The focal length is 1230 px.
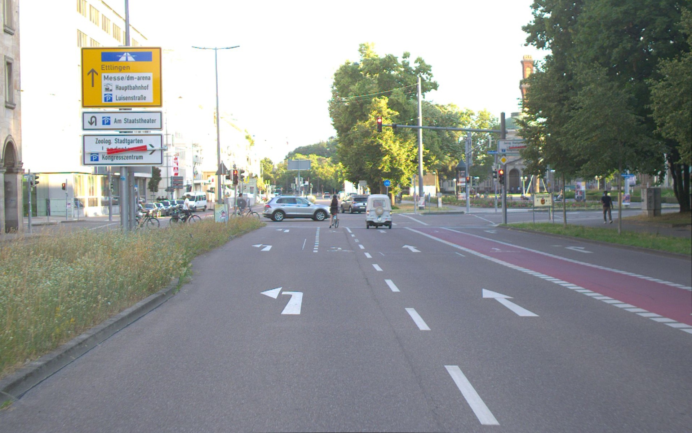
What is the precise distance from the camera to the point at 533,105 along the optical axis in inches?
2227

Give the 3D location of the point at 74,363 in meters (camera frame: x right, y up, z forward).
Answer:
(-2.38, -1.33, 10.91)

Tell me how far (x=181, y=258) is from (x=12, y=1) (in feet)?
152

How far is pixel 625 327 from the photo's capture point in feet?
48.0

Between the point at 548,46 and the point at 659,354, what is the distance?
52065mm

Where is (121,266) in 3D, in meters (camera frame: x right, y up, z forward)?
(-3.10, -0.75, 17.21)

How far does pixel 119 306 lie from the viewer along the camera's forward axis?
14.0 m

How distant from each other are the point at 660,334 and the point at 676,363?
244 cm

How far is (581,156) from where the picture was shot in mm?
54741

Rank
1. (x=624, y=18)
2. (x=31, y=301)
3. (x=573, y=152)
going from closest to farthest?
(x=31, y=301) < (x=624, y=18) < (x=573, y=152)

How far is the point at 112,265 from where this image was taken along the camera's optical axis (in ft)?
51.9

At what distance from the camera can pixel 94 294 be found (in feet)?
45.3

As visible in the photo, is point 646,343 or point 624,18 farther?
point 624,18

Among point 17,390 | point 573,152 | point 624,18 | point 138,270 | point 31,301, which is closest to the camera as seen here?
point 17,390

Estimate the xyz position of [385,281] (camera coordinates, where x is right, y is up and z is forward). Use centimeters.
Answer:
(73, -121, 2149)

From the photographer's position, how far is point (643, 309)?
666 inches

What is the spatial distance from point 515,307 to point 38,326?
809 centimetres

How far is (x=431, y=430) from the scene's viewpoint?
8023mm

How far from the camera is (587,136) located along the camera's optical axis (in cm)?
5475

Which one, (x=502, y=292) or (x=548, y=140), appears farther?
(x=548, y=140)

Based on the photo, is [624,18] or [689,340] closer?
[689,340]

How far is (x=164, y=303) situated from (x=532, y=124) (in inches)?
1647

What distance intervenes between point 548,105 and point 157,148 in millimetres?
29178
